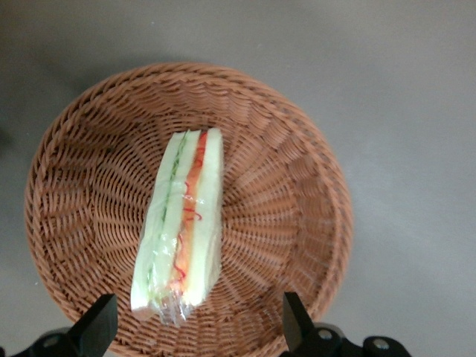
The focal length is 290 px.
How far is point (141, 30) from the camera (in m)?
0.28
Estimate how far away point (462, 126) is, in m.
0.29
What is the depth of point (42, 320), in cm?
33.6
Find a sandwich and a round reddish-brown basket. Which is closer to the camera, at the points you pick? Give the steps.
Sandwich: pixel (182, 223), depth ≈ 21.0 cm
Round reddish-brown basket: pixel (297, 186), depth ≈ 27.9 cm
Depths: 21.0 < 27.9
Answer: sandwich
